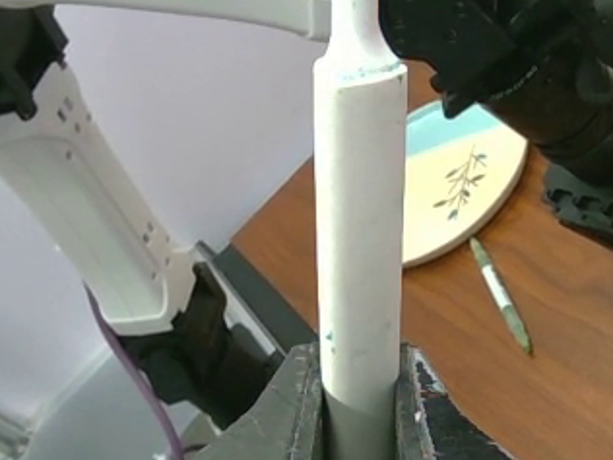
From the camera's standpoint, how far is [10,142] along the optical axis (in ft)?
1.449

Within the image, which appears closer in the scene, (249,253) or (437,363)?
(437,363)

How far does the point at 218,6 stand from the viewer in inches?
14.06

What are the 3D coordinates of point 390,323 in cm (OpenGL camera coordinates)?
(1.3, -1.4, -11.5)

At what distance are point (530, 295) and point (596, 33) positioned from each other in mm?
252

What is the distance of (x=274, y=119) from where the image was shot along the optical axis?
0.886 m

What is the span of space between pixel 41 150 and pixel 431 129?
409mm

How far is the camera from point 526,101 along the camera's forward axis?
1.166 feet

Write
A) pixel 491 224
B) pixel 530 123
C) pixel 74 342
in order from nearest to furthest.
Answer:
pixel 530 123 < pixel 491 224 < pixel 74 342

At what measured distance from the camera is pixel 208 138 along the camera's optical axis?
0.867 meters

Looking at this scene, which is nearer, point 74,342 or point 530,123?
point 530,123

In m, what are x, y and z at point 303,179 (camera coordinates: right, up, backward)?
(-0.002, 0.056, -0.872)

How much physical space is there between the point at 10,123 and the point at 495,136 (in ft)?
1.344

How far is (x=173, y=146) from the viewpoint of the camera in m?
0.858

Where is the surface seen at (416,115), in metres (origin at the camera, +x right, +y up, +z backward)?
(0.112, 0.115, -0.774)

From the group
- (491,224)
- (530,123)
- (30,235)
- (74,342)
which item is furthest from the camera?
(74,342)

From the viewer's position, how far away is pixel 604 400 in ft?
1.475

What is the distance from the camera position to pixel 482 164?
0.663m

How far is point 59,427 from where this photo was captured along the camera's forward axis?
2.795 ft

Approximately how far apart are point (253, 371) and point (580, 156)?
344 mm

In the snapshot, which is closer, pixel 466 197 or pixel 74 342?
pixel 466 197

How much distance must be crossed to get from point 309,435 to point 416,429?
1.4 centimetres

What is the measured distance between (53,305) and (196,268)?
1.138 feet
